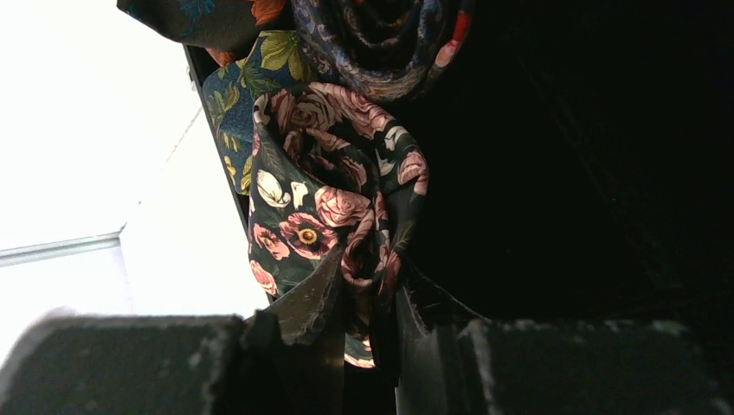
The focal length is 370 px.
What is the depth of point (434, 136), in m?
0.145
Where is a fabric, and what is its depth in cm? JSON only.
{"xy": [340, 169], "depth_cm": 14.3}
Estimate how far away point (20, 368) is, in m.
0.032
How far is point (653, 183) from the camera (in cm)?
9.7
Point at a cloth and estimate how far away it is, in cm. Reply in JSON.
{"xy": [273, 68], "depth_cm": 17.1}
